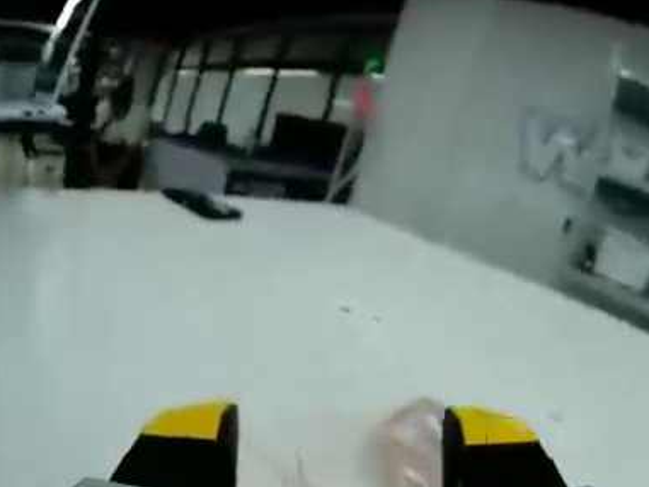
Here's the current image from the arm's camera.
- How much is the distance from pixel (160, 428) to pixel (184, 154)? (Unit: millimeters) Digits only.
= 2379
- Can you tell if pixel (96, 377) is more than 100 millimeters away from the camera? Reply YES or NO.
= YES
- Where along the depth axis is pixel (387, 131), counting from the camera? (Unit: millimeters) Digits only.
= 2636
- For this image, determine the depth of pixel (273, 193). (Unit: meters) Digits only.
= 2.419
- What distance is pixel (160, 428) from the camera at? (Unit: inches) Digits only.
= 3.4
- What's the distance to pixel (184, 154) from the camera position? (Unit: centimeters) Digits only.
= 220.4
